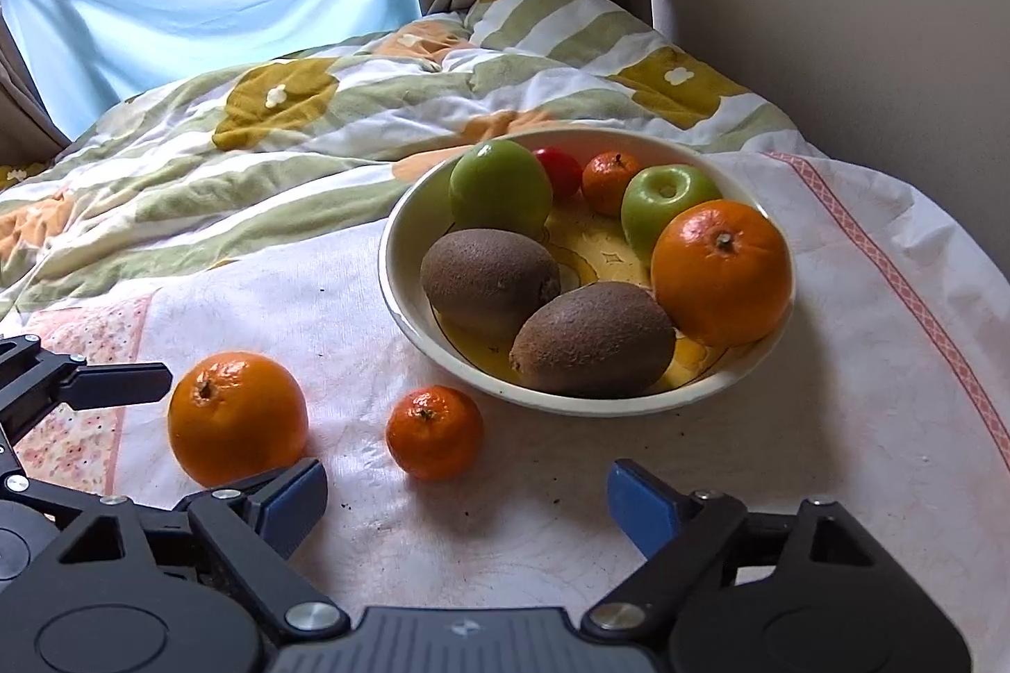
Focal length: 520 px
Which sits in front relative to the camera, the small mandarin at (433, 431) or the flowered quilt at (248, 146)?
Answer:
the small mandarin
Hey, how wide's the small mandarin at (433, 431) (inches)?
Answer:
~1.5 in
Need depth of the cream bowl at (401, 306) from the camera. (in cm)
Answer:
~21.7 cm
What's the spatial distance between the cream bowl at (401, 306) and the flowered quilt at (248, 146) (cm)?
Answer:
~72.6 cm
